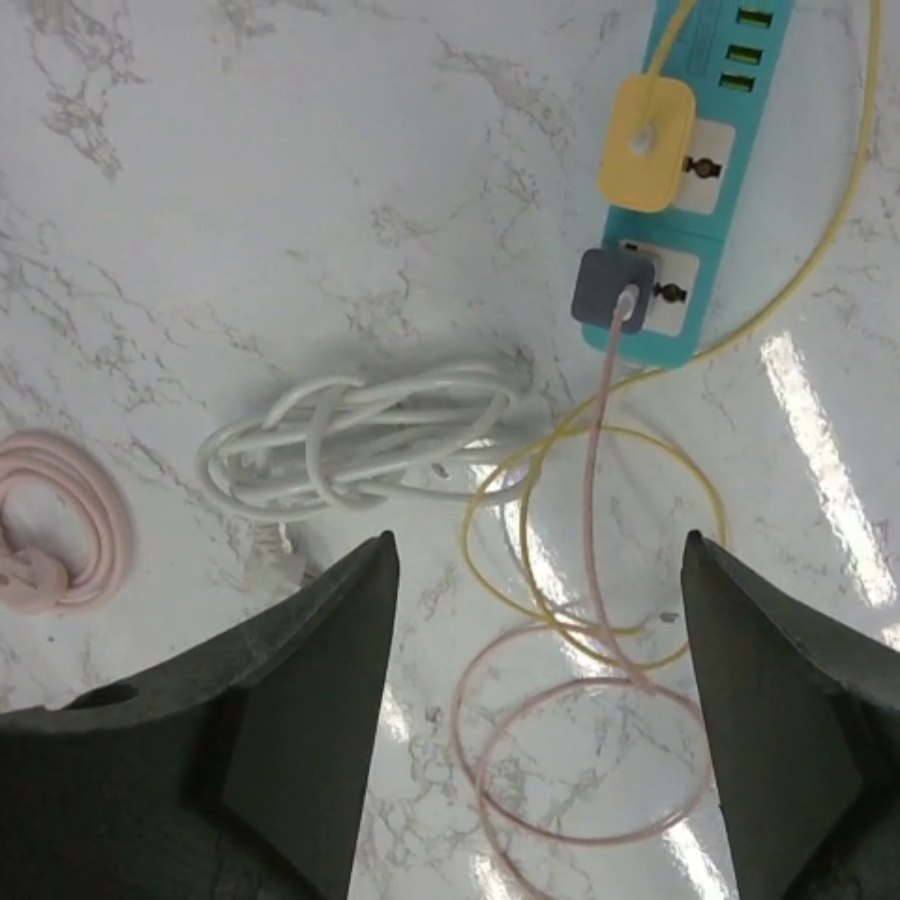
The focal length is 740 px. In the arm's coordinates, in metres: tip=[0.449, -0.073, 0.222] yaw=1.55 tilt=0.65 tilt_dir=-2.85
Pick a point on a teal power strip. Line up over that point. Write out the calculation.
Teal power strip: at (724, 55)
Spot straight below the gripper: (642, 388)
Offset right in the image ≈ 0.031 m
Offset up in the image ≈ 0.133 m
Image right, in the arm's axes = (cos(yaw), sin(yaw)) = (cos(1.55), sin(1.55)) = (0.021, 1.000)
Image up, in the arm's axes = (-sin(yaw), cos(yaw)) = (-1.000, 0.021)
Move = offset right × image right + offset up × image up = 0.031 × (0.021, 1.000) + 0.133 × (-1.000, 0.021) = (-0.132, 0.034) m
Target = tip + move = (0.449, -0.073) + (-0.132, 0.034) = (0.317, -0.039) m
Length of the move = √((-0.132)² + 0.034²) = 0.136 m
Already lined up (within 0.02 m)? 0.136 ≥ 0.02, so no
